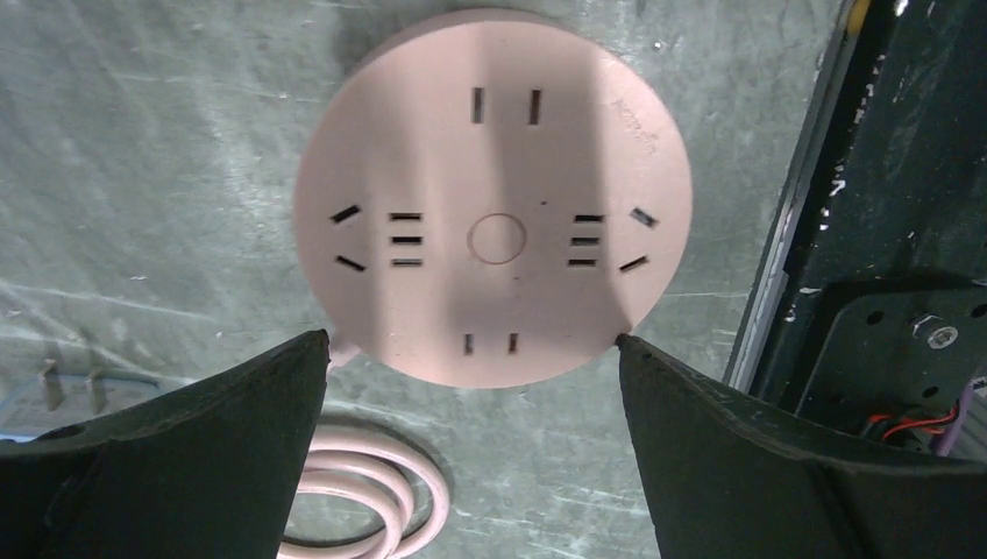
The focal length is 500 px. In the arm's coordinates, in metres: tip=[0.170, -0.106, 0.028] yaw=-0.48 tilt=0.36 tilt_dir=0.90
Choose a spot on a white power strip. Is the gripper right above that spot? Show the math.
White power strip: at (56, 401)
Spot straight below the gripper: (471, 341)
Error right in the image ≈ -0.134 m
Error up in the image ≈ -0.026 m
Image right, in the arm's axes = (cos(yaw), sin(yaw)) = (cos(-0.48), sin(-0.48)) = (0.887, -0.462)
Image up, in the arm's axes = (-sin(yaw), cos(yaw)) = (0.462, 0.887)
Move = error right × image right + error up × image up = -0.134 × (0.887, -0.462) + (-0.026) × (0.462, 0.887) = (-0.131, 0.039) m
Goal = tip + move = (0.170, -0.106) + (-0.131, 0.039) = (0.039, -0.067) m
Distance to move = √((-0.131)² + 0.039²) = 0.137 m
Lined up (within 0.02 m)? 0.137 ≥ 0.02, so no
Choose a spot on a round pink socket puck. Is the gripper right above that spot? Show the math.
Round pink socket puck: at (495, 185)
Spot straight below the gripper: (471, 341)
Error right in the image ≈ 0.006 m
Error up in the image ≈ 0.049 m
Image right, in the arm's axes = (cos(yaw), sin(yaw)) = (cos(-0.48), sin(-0.48)) = (0.887, -0.462)
Image up, in the arm's axes = (-sin(yaw), cos(yaw)) = (0.462, 0.887)
Move = error right × image right + error up × image up = 0.006 × (0.887, -0.462) + 0.049 × (0.462, 0.887) = (0.028, 0.041) m
Goal = tip + move = (0.170, -0.106) + (0.028, 0.041) = (0.198, -0.065) m
Distance to move = √(0.028² + 0.041²) = 0.050 m
Lined up (within 0.02 m)? 0.050 ≥ 0.02, so no
